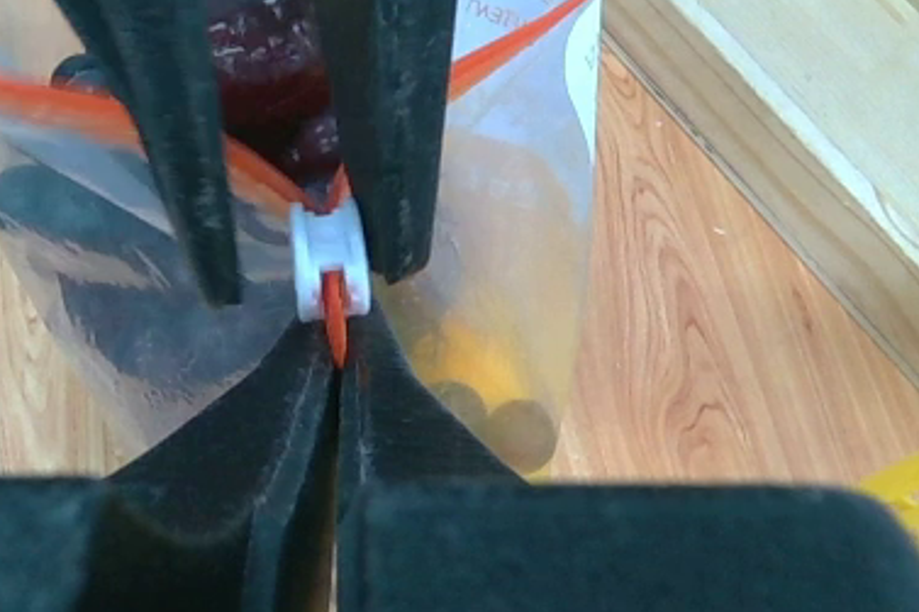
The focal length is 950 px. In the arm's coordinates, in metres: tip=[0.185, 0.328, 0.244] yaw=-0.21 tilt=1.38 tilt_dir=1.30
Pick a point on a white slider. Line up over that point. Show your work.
White slider: pixel (327, 266)
Where the gripper would land: (344, 320)
Error right in the image ≈ -0.008 m
Error up in the image ≈ -0.001 m
Image right, in the arm's axes = (cos(yaw), sin(yaw)) = (cos(-0.21), sin(-0.21)) = (0.978, -0.208)
Image up, in the arm's axes = (-sin(yaw), cos(yaw)) = (0.208, 0.978)
Move = error right × image right + error up × image up = -0.008 × (0.978, -0.208) + (-0.001) × (0.208, 0.978) = (-0.008, 0.001) m
Goal = tip + move = (0.185, 0.328) + (-0.008, 0.001) = (0.177, 0.329) m
Length of the move = √((-0.008)² + 0.001²) = 0.008 m
Lined up already (within 0.02 m)? 0.008 < 0.02, so yes
